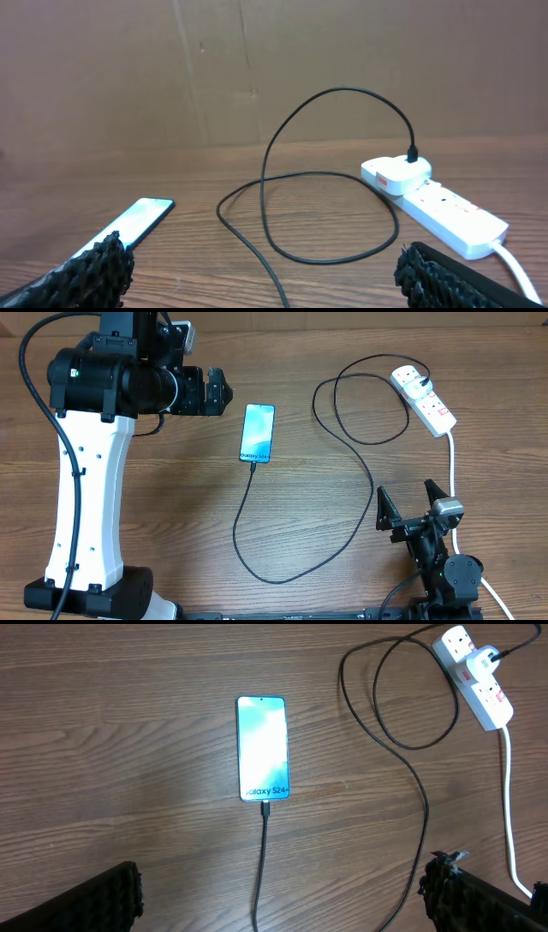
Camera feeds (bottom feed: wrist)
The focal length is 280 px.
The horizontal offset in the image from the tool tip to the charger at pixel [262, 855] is 2 cm to the left.
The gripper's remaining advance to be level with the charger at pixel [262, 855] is 25 cm.
